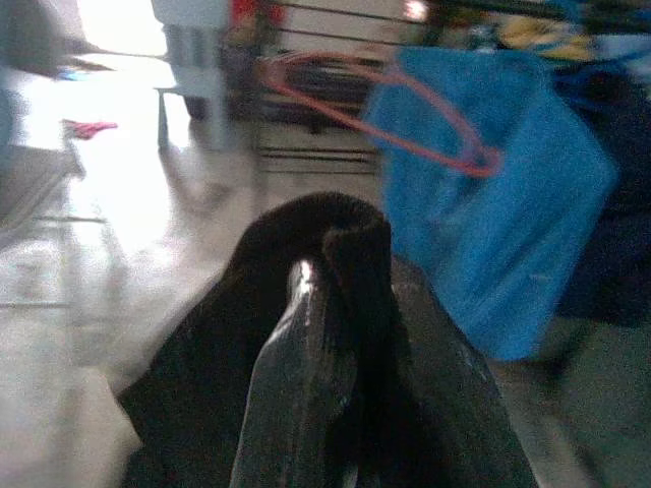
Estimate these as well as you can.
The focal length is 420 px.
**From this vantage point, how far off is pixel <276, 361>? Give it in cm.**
6.3cm.

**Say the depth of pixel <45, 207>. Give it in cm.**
80.8cm.

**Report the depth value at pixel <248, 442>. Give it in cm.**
5.8cm.

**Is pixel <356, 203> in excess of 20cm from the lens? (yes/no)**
No.

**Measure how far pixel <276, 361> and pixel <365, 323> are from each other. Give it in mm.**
16mm.

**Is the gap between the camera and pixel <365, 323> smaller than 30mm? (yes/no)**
No.

